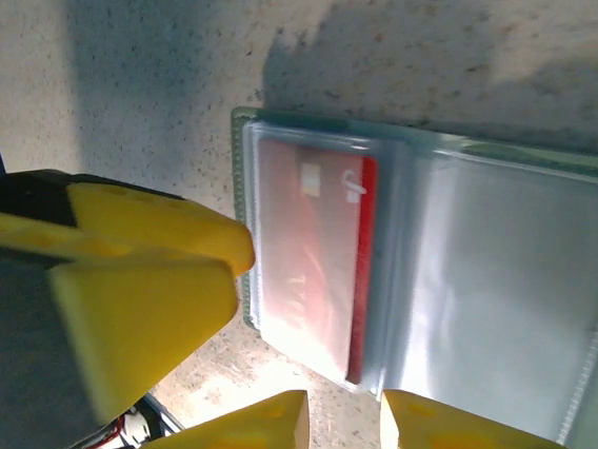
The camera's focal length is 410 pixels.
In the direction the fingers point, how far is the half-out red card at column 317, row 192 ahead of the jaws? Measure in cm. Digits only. 7
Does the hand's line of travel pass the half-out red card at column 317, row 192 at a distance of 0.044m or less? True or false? True
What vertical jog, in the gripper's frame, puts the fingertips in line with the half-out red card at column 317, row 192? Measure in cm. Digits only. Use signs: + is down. -3
